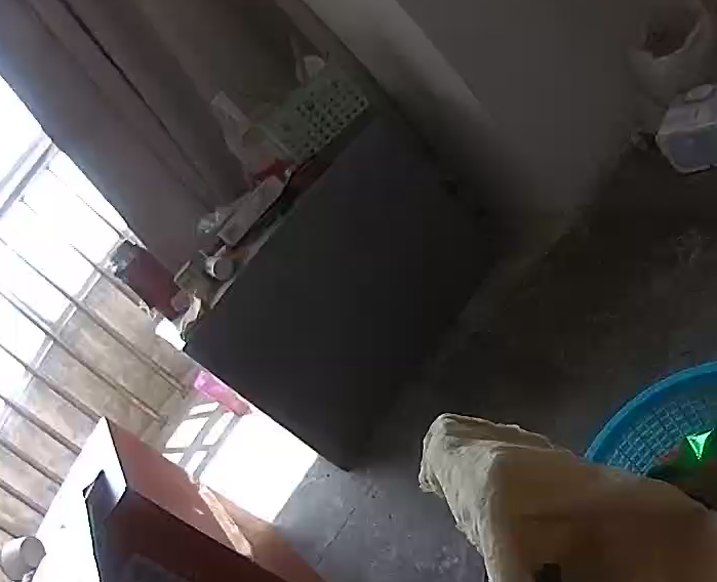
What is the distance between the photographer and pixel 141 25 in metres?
1.250

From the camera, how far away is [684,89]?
1.136 m

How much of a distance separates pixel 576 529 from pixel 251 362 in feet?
3.423

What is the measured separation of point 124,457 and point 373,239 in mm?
604

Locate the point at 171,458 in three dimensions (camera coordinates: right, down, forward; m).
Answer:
(-0.680, 0.551, 2.127)

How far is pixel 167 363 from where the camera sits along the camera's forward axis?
96.53 inches

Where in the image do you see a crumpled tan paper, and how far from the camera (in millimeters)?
(604,540), 110 millimeters

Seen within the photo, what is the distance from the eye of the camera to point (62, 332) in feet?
7.417

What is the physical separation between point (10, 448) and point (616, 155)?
2313 millimetres

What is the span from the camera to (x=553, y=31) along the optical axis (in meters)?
1.202

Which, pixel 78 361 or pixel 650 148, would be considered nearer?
pixel 650 148

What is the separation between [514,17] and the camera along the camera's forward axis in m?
1.167

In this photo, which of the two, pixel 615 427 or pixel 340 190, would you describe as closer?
pixel 615 427

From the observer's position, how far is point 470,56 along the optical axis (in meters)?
1.146

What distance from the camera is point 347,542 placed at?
1.069m

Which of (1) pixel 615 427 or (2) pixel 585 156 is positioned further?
(2) pixel 585 156

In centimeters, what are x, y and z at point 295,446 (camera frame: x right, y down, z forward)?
(-15.4, 35.8, 146.5)

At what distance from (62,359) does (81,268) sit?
343 millimetres
